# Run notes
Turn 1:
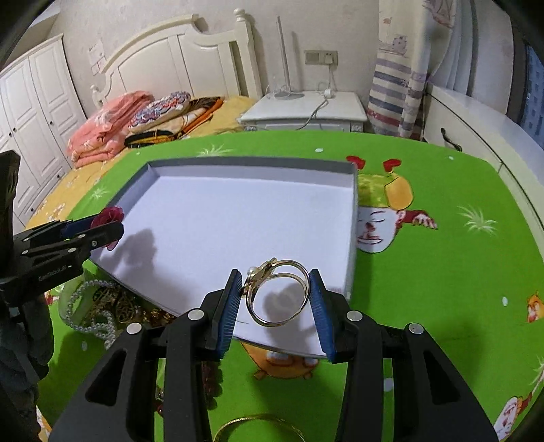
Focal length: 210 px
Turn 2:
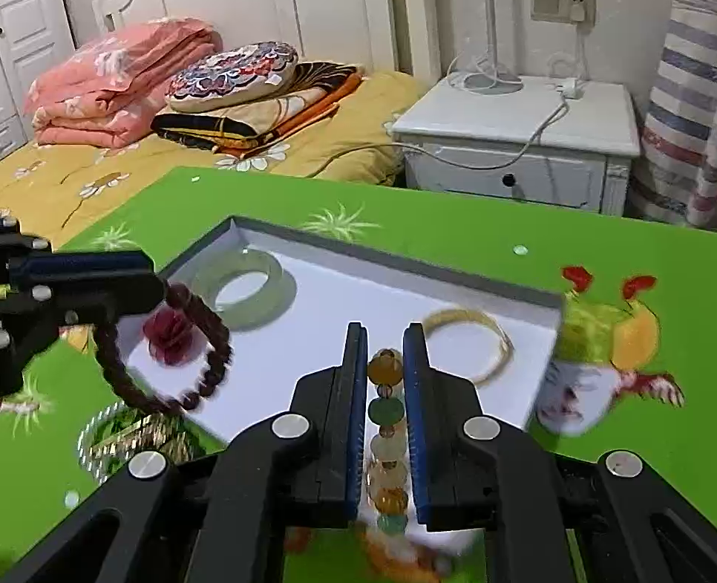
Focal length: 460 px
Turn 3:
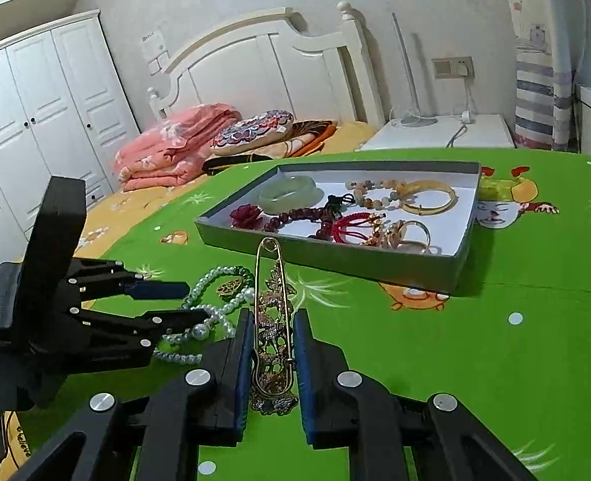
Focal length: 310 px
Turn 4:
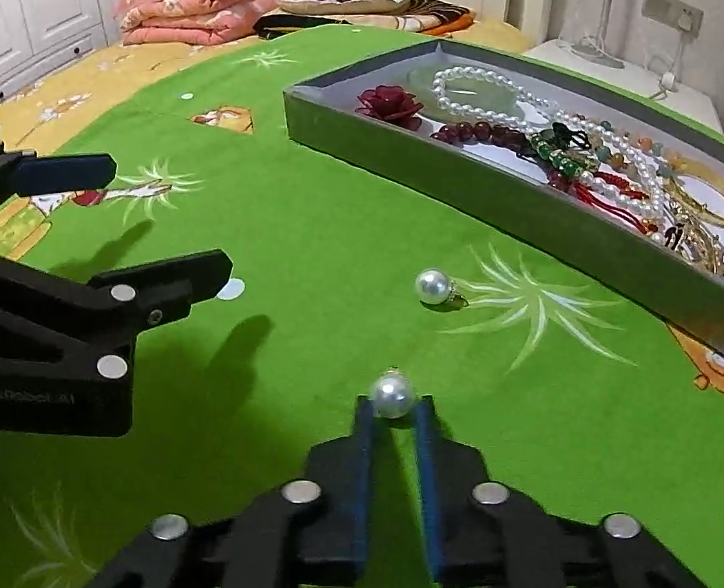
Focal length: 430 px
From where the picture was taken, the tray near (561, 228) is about 6.2 inches away.
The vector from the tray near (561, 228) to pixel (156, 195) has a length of 8.4 inches.
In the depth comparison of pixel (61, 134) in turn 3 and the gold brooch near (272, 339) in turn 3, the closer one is the gold brooch near (272, 339) in turn 3.
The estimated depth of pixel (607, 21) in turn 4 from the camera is 33.9 inches.
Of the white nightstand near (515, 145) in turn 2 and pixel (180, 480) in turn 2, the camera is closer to pixel (180, 480) in turn 2.
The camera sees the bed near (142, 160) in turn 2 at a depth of 42.7 inches.
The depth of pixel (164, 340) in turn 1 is 2.5 inches.
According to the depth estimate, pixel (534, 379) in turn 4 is 5.3 inches from the camera.
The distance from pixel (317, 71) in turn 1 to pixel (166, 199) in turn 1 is 42.8 inches.
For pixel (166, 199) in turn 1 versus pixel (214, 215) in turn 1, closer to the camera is pixel (214, 215) in turn 1.
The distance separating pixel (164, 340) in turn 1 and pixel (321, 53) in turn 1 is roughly 48.5 inches.
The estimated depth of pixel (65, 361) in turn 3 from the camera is 5.5 inches.
